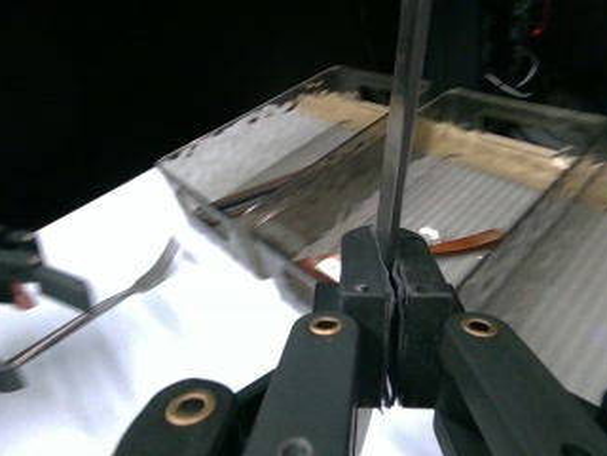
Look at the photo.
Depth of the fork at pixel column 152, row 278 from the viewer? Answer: About 412 millimetres.
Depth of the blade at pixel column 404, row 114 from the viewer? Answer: About 81 millimetres.
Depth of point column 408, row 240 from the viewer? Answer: About 102 millimetres.
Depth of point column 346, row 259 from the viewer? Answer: About 90 millimetres.
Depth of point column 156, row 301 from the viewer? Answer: About 391 millimetres.
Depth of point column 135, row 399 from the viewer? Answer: About 318 millimetres.
